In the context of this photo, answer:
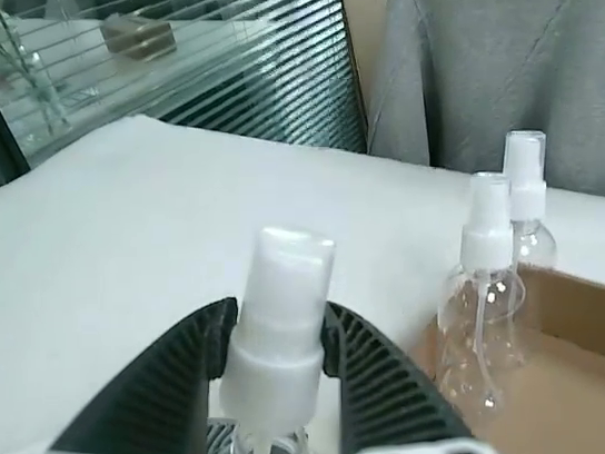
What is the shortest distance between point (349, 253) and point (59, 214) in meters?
0.325

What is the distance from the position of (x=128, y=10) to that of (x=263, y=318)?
0.754m

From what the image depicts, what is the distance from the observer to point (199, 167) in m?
0.575

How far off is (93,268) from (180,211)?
99mm

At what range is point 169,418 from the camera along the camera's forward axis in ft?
0.290

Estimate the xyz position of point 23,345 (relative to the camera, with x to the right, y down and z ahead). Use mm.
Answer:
(-215, 91, 387)

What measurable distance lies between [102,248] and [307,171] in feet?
0.707

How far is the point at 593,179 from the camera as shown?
1.379 ft

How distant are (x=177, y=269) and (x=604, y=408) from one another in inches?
12.67

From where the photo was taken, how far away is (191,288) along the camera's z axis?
1.341ft

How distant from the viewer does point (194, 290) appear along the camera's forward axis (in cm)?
40.6

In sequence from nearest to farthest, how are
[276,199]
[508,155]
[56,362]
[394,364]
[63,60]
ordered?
[394,364] < [508,155] < [56,362] < [276,199] < [63,60]

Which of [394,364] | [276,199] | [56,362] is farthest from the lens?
[276,199]

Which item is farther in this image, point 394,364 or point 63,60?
point 63,60

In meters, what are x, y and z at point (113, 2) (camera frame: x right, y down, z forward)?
(-0.269, -0.320, 0.730)

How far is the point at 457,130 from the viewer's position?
1.640 feet

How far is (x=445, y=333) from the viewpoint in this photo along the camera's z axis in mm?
260

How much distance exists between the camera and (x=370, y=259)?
40.2 cm

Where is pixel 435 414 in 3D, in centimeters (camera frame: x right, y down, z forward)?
(2.4, 3.3, 8.8)

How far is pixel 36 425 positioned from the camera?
1.072 feet

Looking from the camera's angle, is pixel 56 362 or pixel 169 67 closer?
pixel 56 362

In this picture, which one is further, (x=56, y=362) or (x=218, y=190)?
(x=218, y=190)

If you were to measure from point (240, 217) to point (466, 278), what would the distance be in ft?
0.932
